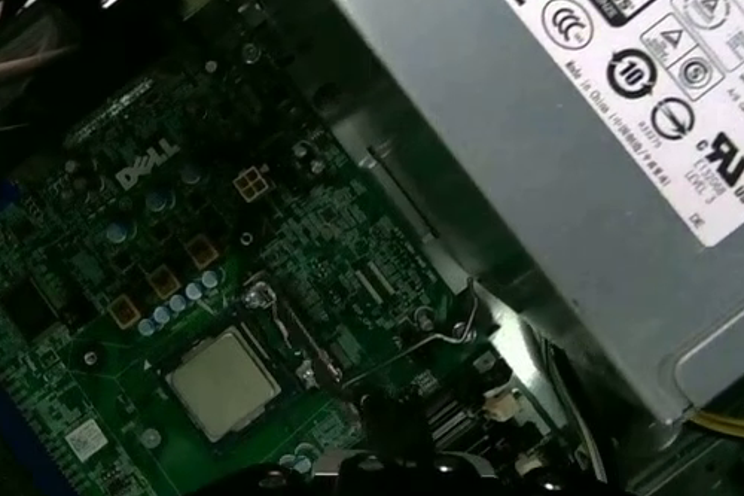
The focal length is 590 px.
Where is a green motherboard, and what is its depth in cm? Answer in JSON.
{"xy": [195, 273], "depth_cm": 22.2}
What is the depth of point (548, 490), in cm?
9.6
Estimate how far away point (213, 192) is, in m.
0.225
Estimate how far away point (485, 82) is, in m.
0.082
